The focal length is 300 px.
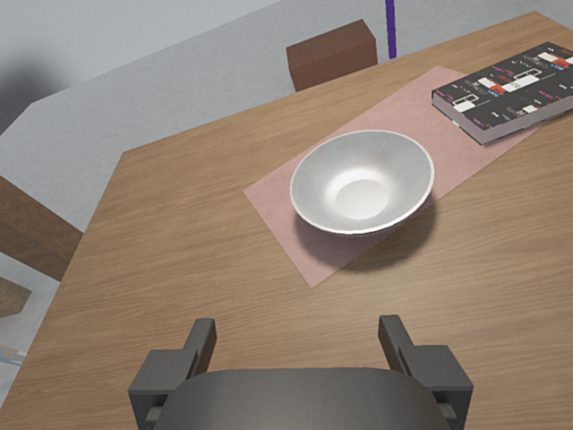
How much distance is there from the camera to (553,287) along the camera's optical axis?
0.943ft

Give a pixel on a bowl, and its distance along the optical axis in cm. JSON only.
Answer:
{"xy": [362, 183], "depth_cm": 43.7}

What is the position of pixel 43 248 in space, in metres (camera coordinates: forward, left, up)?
(1.314, 1.064, -0.147)

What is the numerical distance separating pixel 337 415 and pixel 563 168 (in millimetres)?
435

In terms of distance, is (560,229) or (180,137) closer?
(560,229)

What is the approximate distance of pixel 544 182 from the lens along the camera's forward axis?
1.164 feet

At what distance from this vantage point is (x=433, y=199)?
0.387 metres

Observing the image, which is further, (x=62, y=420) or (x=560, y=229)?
(x=62, y=420)

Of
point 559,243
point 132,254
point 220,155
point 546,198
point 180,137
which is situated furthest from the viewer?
point 180,137

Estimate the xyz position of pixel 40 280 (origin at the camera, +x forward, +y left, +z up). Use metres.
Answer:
(1.949, 1.595, -0.427)

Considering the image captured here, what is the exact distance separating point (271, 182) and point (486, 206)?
0.307m

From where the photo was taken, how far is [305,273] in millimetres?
380

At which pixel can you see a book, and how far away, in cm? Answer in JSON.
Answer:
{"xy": [509, 93], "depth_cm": 42.3}

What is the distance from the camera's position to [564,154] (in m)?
0.369

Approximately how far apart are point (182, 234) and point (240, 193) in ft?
0.387

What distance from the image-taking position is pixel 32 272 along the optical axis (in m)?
2.031

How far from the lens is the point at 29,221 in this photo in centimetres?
126.9

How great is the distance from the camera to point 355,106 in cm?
56.7

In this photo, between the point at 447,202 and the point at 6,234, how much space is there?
1.595 meters
